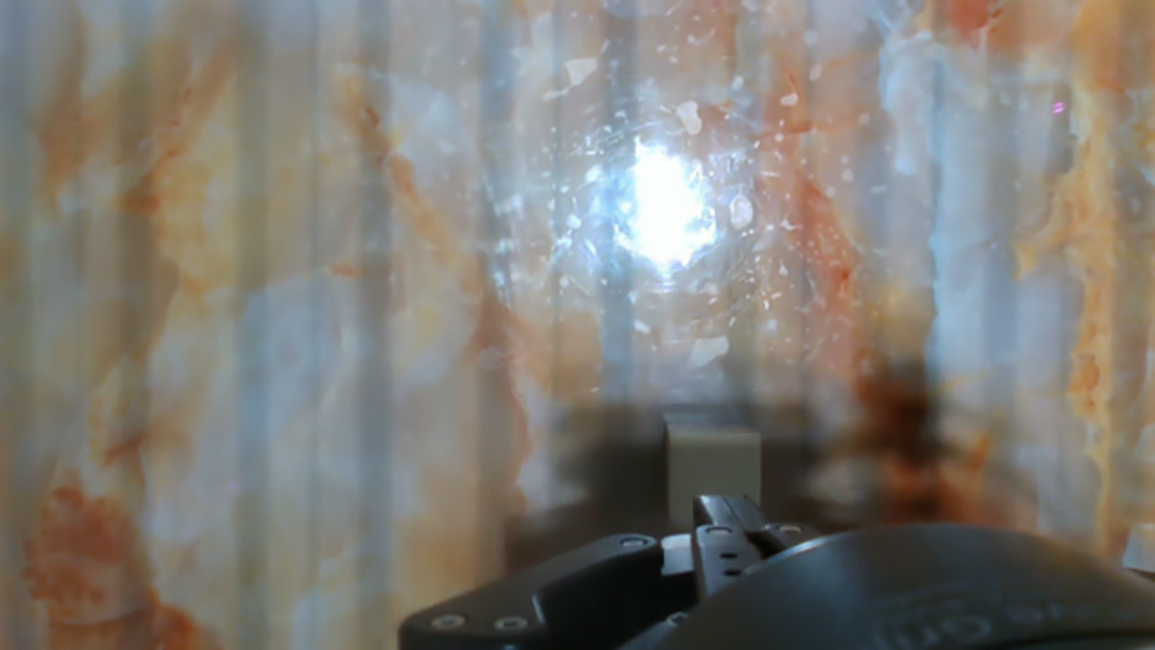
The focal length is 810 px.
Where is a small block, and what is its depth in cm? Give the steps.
Pixel: (711, 450)
Edge pixels: (666, 476), (760, 476)
Size in pixels = 760 - 666 = 94 px
Actual size ~ 3.1 cm
Depth = focal length * actual size / size in pixels = 810 * 3.1 / 94 = 26.7 cm
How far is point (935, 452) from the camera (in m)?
0.295
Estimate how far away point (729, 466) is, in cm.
27.0
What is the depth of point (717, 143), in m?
0.297
